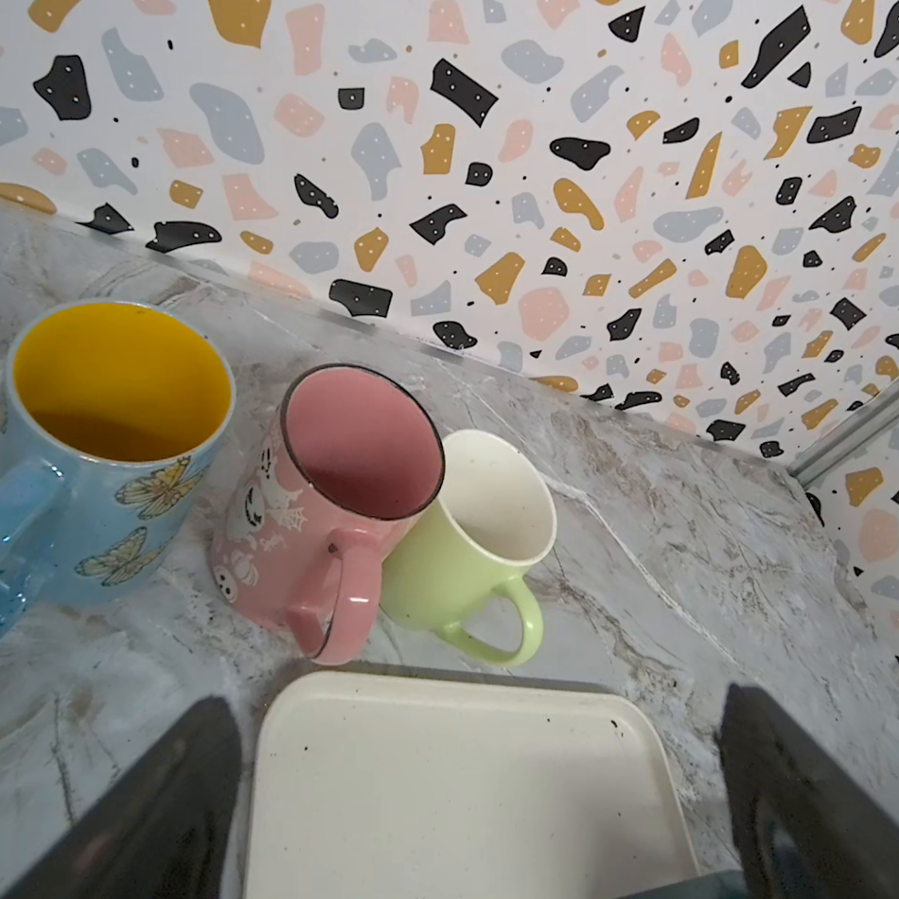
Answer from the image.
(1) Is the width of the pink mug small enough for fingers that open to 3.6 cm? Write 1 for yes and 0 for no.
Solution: 0
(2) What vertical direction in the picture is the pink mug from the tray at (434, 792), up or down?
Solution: up
